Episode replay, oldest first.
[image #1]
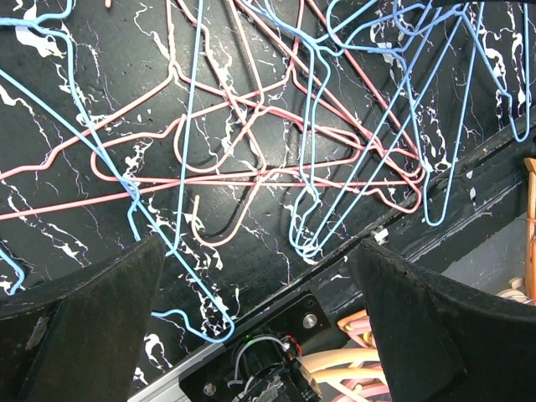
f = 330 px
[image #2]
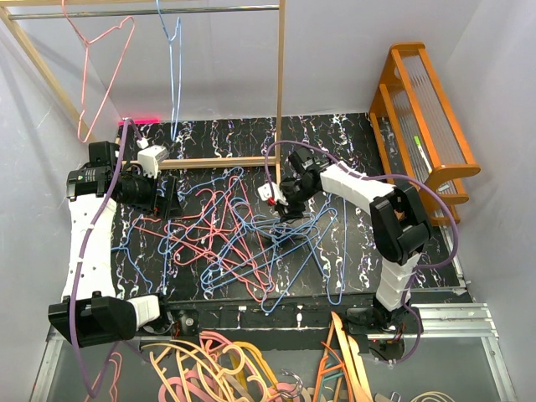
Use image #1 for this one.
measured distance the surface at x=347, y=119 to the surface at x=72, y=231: 32.1 centimetres
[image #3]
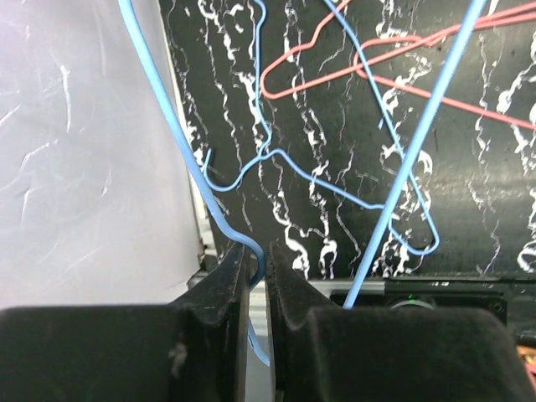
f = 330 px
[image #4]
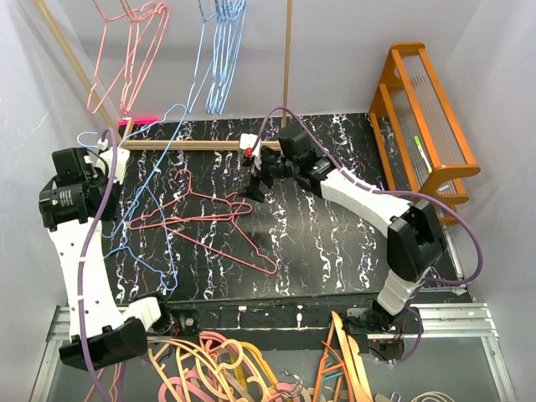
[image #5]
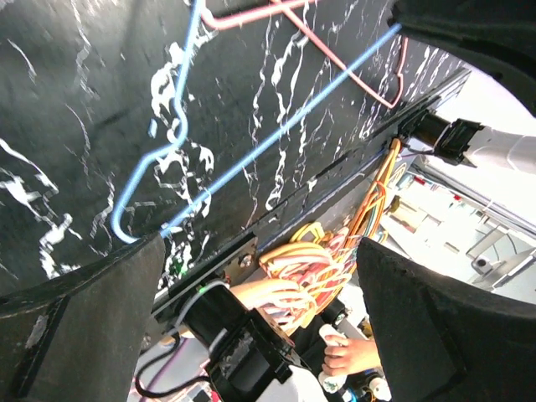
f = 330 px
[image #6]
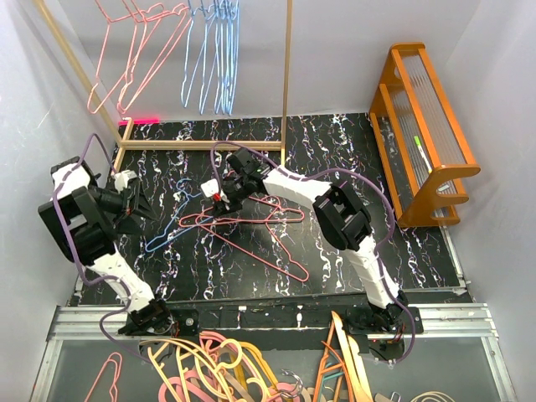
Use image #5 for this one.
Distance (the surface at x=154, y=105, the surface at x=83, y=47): 5.1 centimetres
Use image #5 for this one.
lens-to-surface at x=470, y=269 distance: 112.1 centimetres
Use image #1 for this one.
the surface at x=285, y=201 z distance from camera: 38.7 centimetres
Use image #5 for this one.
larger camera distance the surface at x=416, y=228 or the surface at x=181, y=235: the surface at x=416, y=228
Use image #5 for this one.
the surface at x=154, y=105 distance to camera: 19.3 centimetres
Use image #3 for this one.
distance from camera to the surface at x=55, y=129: 29.3 centimetres
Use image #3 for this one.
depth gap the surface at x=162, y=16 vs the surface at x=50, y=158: 11.3 centimetres
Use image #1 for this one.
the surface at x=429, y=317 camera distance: 8.3 centimetres
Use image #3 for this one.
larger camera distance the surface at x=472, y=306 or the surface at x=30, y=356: the surface at x=472, y=306
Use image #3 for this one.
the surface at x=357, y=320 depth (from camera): 3.2 centimetres
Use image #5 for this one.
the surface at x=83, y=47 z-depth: 14.6 centimetres
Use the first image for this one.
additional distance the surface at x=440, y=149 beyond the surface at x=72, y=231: 11.3 centimetres
